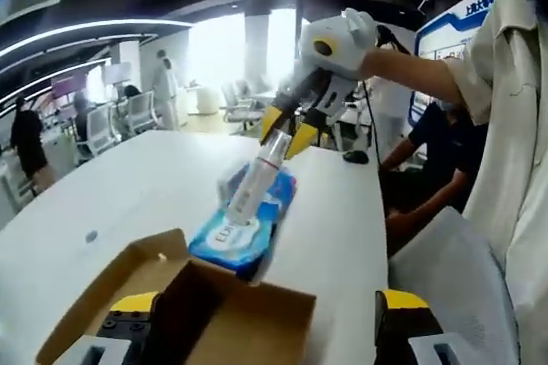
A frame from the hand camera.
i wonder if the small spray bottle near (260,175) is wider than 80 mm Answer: Nope
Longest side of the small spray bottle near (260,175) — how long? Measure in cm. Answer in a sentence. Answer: At full length, the small spray bottle near (260,175) measures close to 12.2 cm.
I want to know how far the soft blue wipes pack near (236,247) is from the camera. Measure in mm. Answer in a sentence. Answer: Looking through the camera, the soft blue wipes pack near (236,247) is about 321 mm away.
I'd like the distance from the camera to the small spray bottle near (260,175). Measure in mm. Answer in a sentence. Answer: The range from the camera to the small spray bottle near (260,175) is 238 mm.
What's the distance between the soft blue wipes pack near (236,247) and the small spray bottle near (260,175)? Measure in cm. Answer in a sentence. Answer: From the soft blue wipes pack near (236,247) to the small spray bottle near (260,175) it is 13.7 cm.
